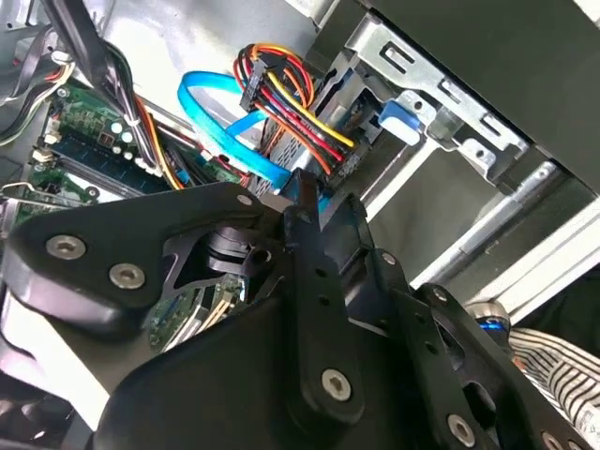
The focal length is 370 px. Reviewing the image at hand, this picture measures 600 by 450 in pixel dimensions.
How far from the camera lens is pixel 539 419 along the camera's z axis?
8.1cm

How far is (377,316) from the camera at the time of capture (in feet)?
0.326

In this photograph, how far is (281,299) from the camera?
0.284ft

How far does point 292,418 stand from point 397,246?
199mm

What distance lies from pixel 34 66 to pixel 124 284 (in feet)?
0.659

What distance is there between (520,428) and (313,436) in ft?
0.165

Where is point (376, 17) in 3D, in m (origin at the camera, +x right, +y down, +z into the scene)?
(0.024, -0.064, 0.115)

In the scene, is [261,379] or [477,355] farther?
[477,355]

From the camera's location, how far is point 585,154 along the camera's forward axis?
0.453ft

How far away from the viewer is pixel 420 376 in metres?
0.074

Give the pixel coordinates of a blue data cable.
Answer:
[220,123]

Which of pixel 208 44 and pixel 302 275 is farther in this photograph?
pixel 208 44

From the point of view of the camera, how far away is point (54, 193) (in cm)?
30.7

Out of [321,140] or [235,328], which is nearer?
[235,328]

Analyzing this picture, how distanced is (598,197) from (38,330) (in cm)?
19.0

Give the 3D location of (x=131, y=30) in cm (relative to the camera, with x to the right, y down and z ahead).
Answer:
(-12.0, -14.0, 26.6)

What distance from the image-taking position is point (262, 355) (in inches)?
2.79

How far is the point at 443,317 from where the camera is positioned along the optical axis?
10.7 cm
